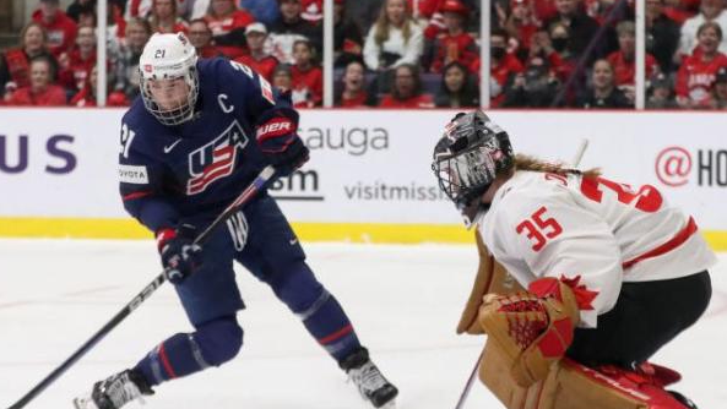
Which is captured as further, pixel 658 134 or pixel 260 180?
pixel 658 134

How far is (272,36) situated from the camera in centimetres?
1873

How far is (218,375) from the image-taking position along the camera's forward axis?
10.1 metres

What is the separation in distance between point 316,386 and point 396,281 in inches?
206

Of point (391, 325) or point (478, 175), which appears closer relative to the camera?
point (478, 175)

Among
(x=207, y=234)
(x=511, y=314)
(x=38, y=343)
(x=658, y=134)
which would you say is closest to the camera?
(x=511, y=314)

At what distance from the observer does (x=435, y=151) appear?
6849 mm

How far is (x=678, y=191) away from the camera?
17190 mm

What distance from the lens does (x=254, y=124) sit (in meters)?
8.89

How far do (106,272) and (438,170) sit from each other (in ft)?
30.1

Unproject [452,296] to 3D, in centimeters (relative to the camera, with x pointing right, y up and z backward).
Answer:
(35, -36, -1385)

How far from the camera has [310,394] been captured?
31.0 ft

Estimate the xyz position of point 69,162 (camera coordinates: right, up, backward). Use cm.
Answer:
(-159, 23, -1919)

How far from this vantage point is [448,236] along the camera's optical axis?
18.0 metres

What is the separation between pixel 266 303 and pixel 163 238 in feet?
17.2

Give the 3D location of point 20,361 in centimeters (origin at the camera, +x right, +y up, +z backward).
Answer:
(-104, -48, -1072)

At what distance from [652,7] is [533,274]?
1074cm

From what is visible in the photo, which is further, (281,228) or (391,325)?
(391,325)

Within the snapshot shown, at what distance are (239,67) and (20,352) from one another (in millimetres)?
2398

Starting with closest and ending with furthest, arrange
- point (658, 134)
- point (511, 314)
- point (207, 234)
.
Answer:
point (511, 314) < point (207, 234) < point (658, 134)

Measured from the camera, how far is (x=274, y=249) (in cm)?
884

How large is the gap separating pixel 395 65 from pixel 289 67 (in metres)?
0.62

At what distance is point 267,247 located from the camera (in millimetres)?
8835
